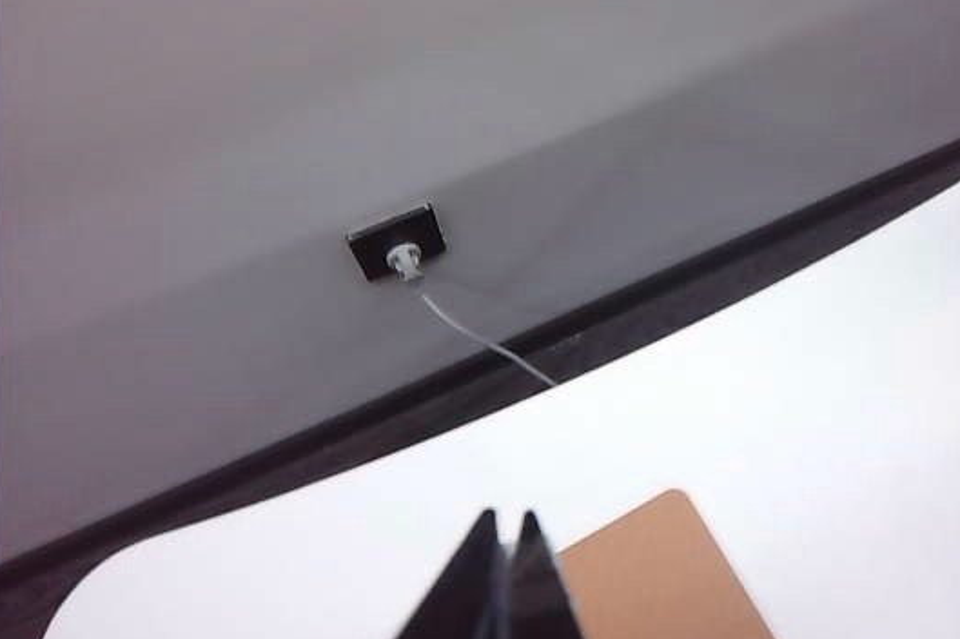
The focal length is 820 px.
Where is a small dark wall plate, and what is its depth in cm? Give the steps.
Position in the image: (414, 227)
Edges: (356, 258), (440, 227)
Size in pixels = sqrt((440 - 356)^2 + (258 - 227)^2) = 90 px
Real size ≈ 8.8 cm
Depth = focal length * real size / size in pixels = 820 * 8.8 / 90 = 80.2 cm
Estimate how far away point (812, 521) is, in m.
0.365
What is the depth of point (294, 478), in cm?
103.4
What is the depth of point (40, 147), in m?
0.587
